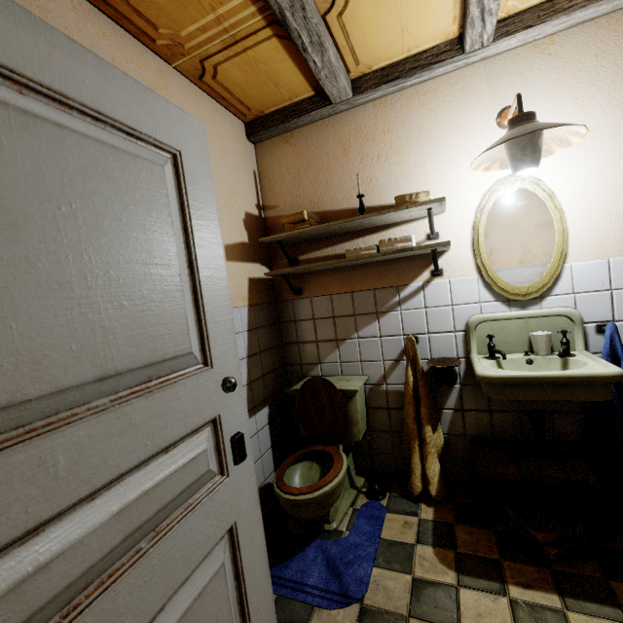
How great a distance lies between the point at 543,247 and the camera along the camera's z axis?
1.90 meters

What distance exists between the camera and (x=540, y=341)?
1.86 meters

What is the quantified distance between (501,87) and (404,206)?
0.98 meters

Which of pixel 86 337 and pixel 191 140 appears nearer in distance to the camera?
pixel 86 337

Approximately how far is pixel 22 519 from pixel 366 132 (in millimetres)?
2556

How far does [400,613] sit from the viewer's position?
1.41m

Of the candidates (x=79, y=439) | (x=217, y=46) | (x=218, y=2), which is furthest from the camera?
(x=217, y=46)

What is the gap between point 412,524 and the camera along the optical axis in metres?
1.92

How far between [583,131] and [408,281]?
46.3 inches

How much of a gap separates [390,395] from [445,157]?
5.67 ft

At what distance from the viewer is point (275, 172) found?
257 cm

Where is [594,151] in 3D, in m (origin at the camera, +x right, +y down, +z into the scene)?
(1.62, -0.92, 1.79)

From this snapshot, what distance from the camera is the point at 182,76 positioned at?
1922 mm

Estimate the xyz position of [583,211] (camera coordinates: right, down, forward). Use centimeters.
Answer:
(160, -59, 183)

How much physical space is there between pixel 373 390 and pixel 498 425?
867 mm

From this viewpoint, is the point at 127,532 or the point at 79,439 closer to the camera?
the point at 79,439

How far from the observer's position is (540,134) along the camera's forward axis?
5.26 feet

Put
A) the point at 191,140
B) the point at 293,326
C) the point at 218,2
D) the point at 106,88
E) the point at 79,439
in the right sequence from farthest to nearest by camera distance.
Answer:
the point at 293,326 > the point at 218,2 > the point at 191,140 > the point at 106,88 > the point at 79,439

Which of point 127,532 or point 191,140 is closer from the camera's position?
point 127,532

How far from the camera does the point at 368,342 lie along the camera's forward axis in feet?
7.91

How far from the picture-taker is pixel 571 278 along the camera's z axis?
1.89 metres

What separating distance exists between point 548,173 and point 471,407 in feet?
5.12

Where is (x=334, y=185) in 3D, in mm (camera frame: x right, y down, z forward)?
(176, -968, 2393)
